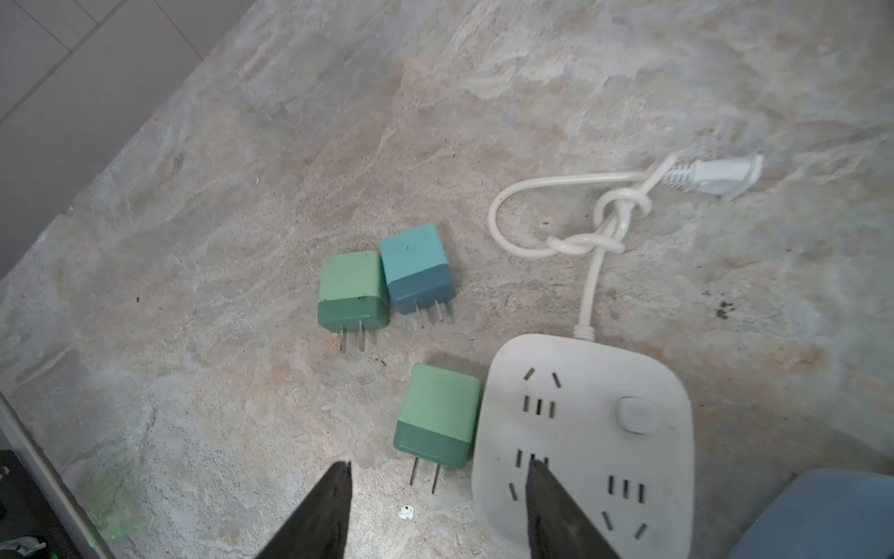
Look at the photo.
If the plug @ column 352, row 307 is dragged toward the white square socket block @ column 585, row 406, which side of the plug leads, right or left?
right

If you cropped rows off the bottom of the photo one at a time, which of the white square socket block @ column 585, row 406 or the plug would disappear first?
the white square socket block

If a person looks straight into the lens, is the plug on their right side relative to the white square socket block @ column 585, row 406?
yes

